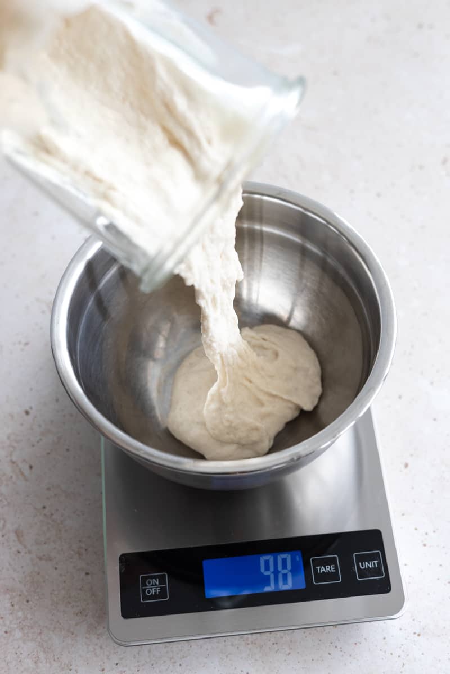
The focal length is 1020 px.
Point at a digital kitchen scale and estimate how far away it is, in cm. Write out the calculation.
Position in the image: (250, 549)
Opposite edges: (106, 565), (391, 532)
Apparent size = √((391 − 106)² + (565 − 532)²) = 287 px
Actual size ≈ 17.3 cm
Depth = focal length × actual size ÷ apparent size = 1020 × 17.3 ÷ 287 = 61.5 cm
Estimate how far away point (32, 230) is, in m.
0.746
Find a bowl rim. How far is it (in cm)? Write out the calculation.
Position in the image: (247, 462)
Opposite edges: (64, 387), (396, 324)
Apparent size = √((396 − 64)² + (387 − 324)²) = 338 px
Actual size ≈ 18.2 cm
Depth = focal length × actual size ÷ apparent size = 1020 × 18.2 ÷ 338 = 54.9 cm
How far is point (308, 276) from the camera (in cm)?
65.2
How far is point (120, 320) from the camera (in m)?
0.642
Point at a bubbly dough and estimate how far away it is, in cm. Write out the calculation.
Position in the image: (236, 361)
Opposite edges: (230, 200), (248, 457)
Apparent size = √((248 − 230)² + (457 − 200)²) = 258 px
Actual size ≈ 16.1 cm
Depth = focal length × actual size ÷ apparent size = 1020 × 16.1 ÷ 258 = 63.7 cm
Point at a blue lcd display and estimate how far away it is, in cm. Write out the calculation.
Position in the image: (253, 574)
Opposite edges: (205, 578), (303, 569)
Apparent size = √((303 − 205)² + (578 − 569)²) = 98 px
Actual size ≈ 5.9 cm
Depth = focal length × actual size ÷ apparent size = 1020 × 5.9 ÷ 98 = 61.4 cm
